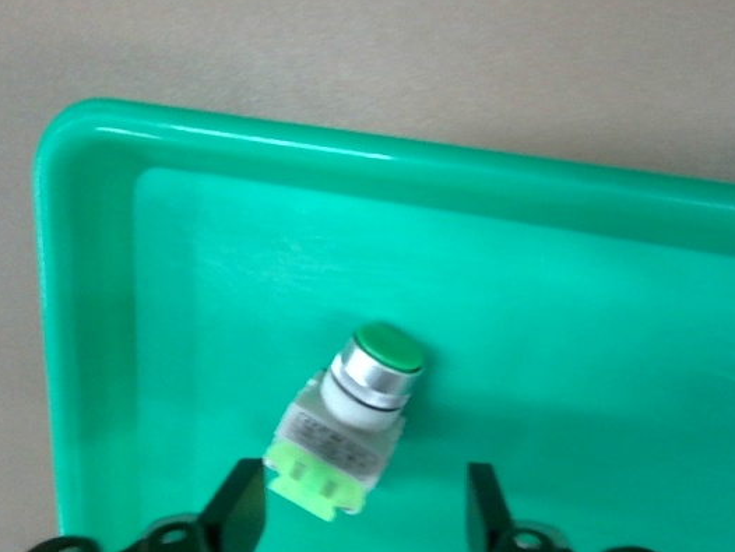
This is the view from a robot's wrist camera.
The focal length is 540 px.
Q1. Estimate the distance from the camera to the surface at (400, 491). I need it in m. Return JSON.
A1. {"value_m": 0.205}

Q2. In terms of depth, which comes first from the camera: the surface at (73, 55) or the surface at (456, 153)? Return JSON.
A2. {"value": "surface at (456, 153)"}

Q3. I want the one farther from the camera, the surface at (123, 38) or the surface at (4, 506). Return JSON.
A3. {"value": "surface at (4, 506)"}

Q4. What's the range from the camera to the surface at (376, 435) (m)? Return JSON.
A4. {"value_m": 0.176}

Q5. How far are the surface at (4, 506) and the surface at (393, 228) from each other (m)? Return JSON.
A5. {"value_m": 0.233}

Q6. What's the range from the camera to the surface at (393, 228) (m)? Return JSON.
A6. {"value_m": 0.182}

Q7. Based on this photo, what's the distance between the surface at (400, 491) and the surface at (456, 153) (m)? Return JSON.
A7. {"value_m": 0.131}

